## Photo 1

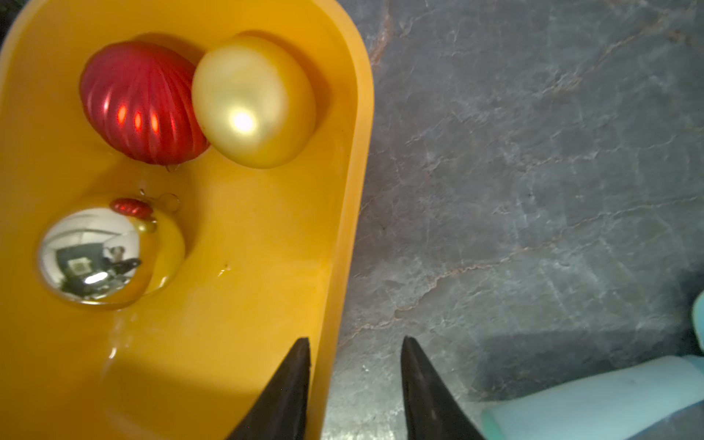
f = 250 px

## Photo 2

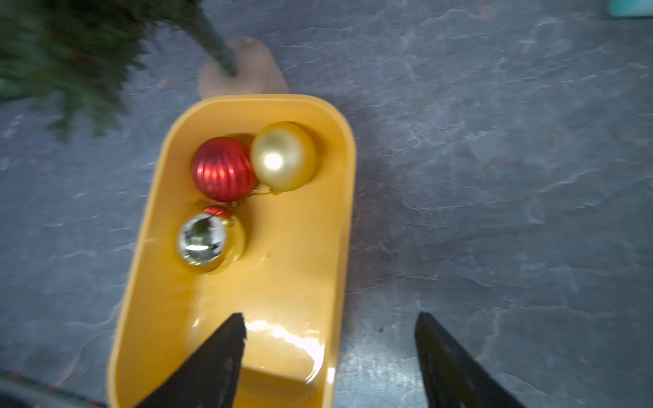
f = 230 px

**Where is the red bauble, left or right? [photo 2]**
left

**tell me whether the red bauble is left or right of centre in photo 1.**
left

